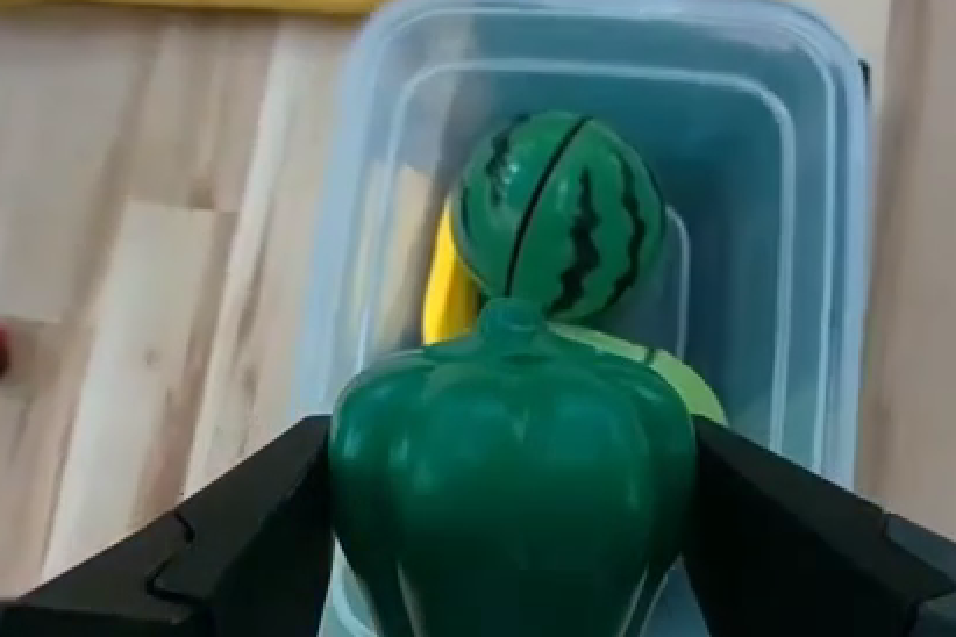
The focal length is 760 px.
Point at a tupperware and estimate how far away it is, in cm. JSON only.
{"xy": [817, 177], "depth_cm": 17.9}
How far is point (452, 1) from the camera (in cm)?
18.8
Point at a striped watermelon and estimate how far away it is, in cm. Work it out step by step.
Pixel: (561, 215)
Edges: (452, 217), (664, 217)
Span in pixels = 664 - 452 = 212 px
Real span ≈ 5.8 cm
Depth = focal length * real span / span in pixels = 760 * 5.8 / 212 = 20.8 cm
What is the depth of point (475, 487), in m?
0.084
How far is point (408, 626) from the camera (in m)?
0.091
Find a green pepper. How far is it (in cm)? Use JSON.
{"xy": [501, 517], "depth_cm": 8.3}
